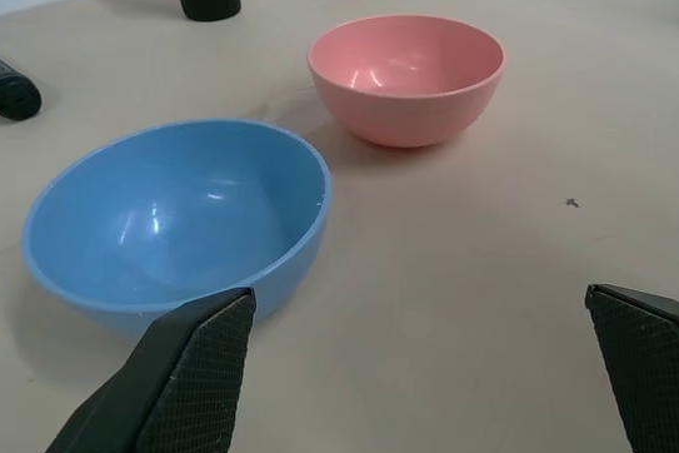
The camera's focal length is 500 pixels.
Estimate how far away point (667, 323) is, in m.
0.076
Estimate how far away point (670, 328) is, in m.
0.075
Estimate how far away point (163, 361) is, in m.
0.068
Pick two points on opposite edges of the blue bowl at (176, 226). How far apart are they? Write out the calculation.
Physical span ≈ 13.0 cm
Edge pixels: (21, 246), (330, 207)
Apparent span = √((330 - 21)² + (246 - 207)²) = 311 px
